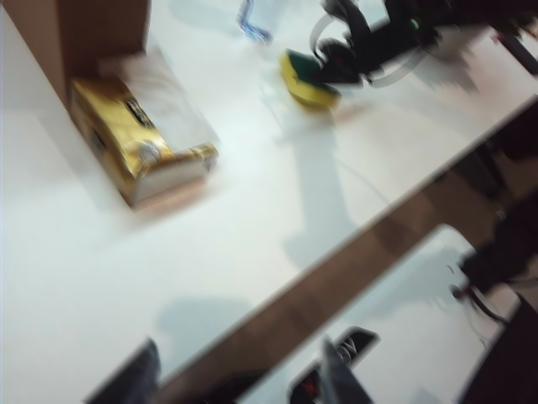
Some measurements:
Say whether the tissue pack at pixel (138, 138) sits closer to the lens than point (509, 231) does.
Yes.

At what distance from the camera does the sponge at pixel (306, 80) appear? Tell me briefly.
Looks like 59.5 centimetres.

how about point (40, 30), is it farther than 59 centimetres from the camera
No.

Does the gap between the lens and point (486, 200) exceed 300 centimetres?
No.

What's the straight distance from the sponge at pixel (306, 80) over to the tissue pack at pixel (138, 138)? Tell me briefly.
Somewhere around 30.7 centimetres.

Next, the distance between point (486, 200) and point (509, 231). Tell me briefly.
Somewhere around 179.9 centimetres.

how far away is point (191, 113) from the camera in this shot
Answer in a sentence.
The depth is 44.0 centimetres.

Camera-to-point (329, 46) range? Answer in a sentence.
I'd say 57.5 centimetres.

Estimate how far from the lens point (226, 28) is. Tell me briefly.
64.3 centimetres or so.

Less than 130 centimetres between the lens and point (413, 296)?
Yes.

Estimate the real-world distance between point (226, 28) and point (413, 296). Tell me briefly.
Looks like 51.3 centimetres.

